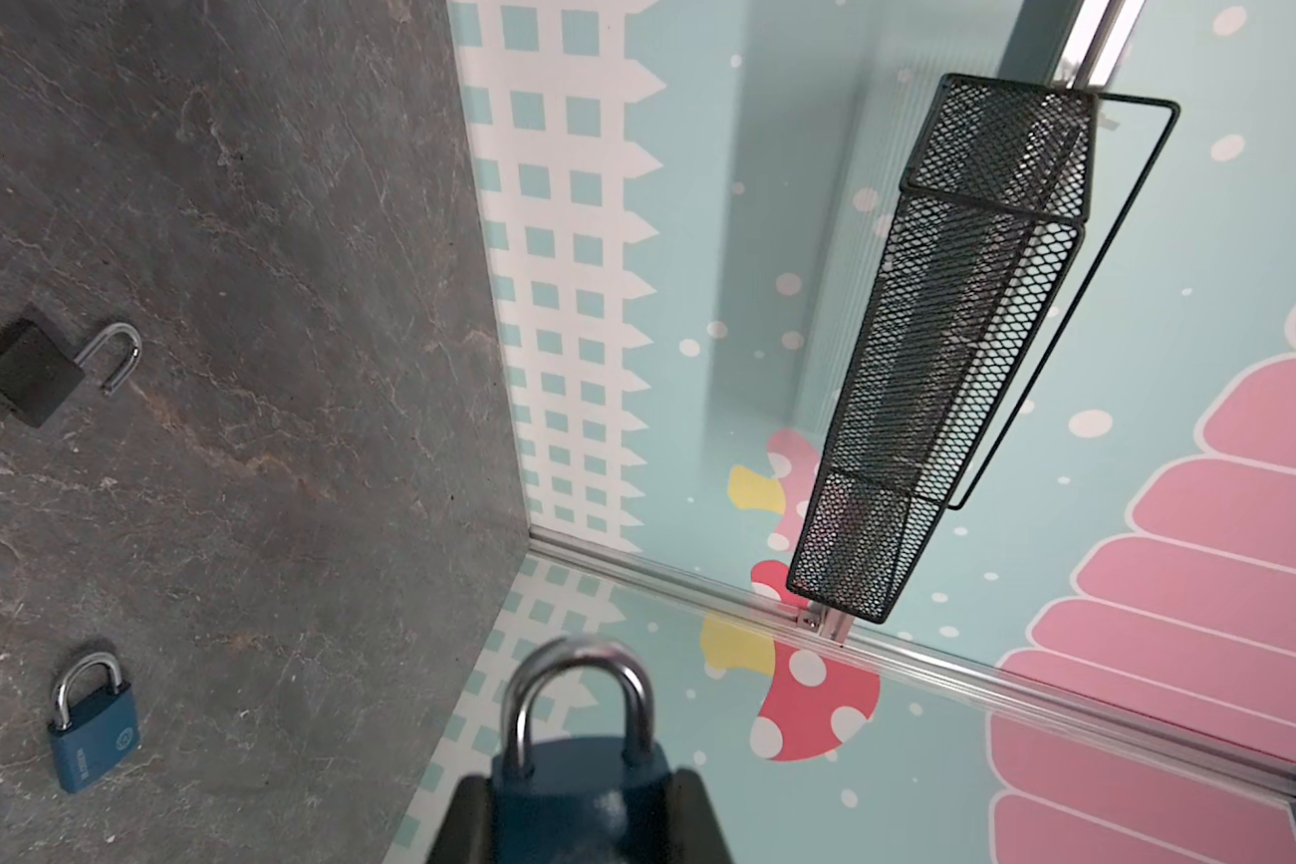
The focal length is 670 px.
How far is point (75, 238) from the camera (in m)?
0.28
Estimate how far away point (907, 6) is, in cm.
43.3
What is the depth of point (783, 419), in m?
0.70
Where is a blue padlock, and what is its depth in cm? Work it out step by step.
Position in the image: (93, 730)
Edges: (79, 658), (103, 776)
Size in pixels = √((103 − 79)² + (776 − 658)²) = 120 px
Real size ≈ 6.1 cm
Distance from the camera = focal length × real size ÷ size in pixels = 670 × 6.1 ÷ 120 = 34.1 cm
